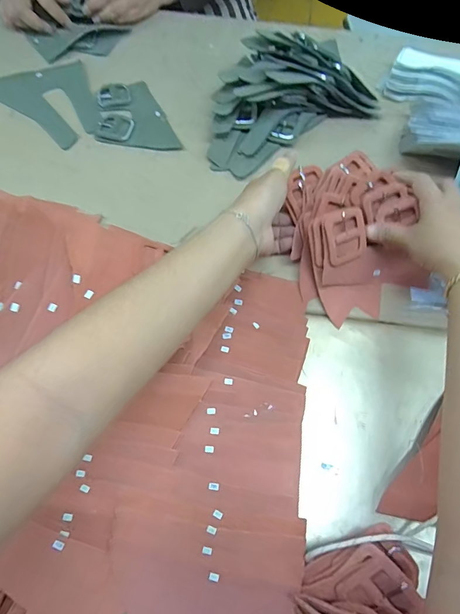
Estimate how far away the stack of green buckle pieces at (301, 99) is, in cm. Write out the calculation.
Opposite edges: (210, 167), (371, 92)
True size ≈ 23.7 cm
Size in pixels = √((371 - 210)² + (167 - 92)²) = 178 px
Focal length ≈ 390 px
Depth = focal length × true size / size in pixels = 390 × 23.7 / 178 = 51.9 cm
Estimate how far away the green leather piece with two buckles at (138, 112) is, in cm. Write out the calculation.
Opposite edges: (94, 136), (176, 136)
True size ≈ 11.5 cm
Size in pixels = 176 - 94 = 82 px
Depth = focal length × true size / size in pixels = 390 × 11.5 / 82 = 54.7 cm
